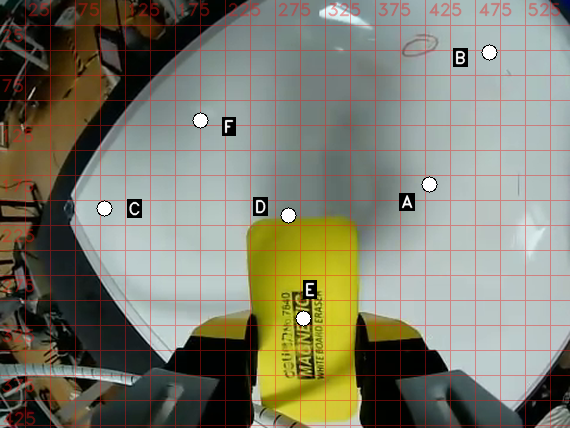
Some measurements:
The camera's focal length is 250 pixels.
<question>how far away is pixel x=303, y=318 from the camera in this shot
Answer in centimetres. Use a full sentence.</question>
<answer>The estimated depth of pixel x=303, y=318 from the camera is 9.2 centimeters.</answer>
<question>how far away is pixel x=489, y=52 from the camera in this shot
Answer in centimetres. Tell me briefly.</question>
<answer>Pixel x=489, y=52 sits 15.3 centimeters from the camera.</answer>
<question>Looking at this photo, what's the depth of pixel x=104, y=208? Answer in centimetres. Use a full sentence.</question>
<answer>The estimated depth of pixel x=104, y=208 from the camera is 19.7 centimeters.</answer>
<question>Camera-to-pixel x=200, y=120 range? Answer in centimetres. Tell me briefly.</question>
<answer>Looking through the camera, pixel x=200, y=120 is about 18.5 centimeters away.</answer>
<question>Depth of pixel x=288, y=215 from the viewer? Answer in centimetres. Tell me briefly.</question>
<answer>The camera is separated from pixel x=288, y=215 by 17.6 centimeters.</answer>
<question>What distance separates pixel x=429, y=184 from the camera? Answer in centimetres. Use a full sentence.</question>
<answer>As far as I can tell, pixel x=429, y=184 is 16.4 centimeters from the camera.</answer>
